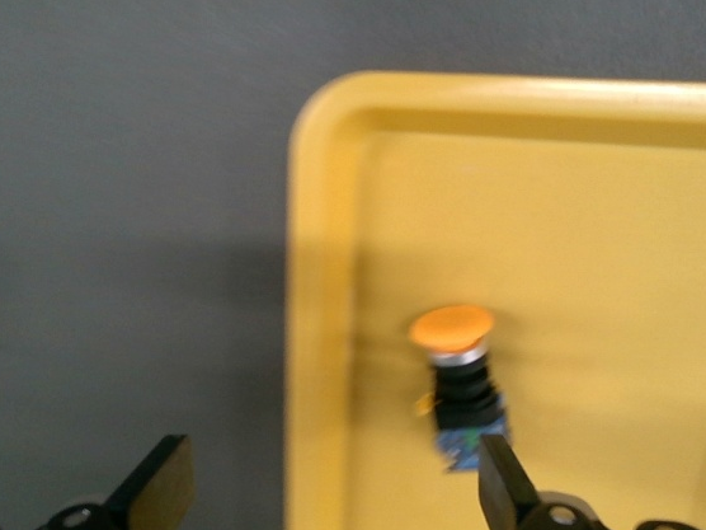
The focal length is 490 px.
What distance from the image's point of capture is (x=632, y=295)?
23.0cm

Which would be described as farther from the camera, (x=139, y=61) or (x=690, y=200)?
(x=139, y=61)

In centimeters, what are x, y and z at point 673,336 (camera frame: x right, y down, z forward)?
(15.3, 3.4, 23.0)

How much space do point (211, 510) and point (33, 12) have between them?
0.319 meters

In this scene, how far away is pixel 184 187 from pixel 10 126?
0.119m

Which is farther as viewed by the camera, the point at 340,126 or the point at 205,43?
the point at 205,43

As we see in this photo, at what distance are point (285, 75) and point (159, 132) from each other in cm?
8.0

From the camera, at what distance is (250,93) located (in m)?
0.256

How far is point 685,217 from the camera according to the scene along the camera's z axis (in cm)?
21.9

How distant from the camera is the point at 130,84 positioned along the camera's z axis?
0.891 feet

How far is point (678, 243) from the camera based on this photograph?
8.71 inches

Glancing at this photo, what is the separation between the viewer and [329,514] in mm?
286

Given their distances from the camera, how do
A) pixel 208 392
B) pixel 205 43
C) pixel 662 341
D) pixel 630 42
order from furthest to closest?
pixel 208 392 > pixel 205 43 > pixel 662 341 > pixel 630 42

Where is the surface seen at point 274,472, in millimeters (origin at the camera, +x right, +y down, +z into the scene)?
(-49, 130, 305)

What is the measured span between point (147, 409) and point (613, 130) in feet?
1.013

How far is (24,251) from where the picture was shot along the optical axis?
0.314 metres

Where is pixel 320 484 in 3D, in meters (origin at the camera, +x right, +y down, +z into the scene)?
(-0.018, 0.124, 0.273)

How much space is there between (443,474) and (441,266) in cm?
12.2

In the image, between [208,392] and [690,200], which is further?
[208,392]

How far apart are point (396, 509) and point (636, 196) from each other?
21.5 centimetres

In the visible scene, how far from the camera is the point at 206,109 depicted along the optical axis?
264 millimetres

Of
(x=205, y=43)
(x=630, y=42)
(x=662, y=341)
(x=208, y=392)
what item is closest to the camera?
(x=630, y=42)

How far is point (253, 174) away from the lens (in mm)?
265
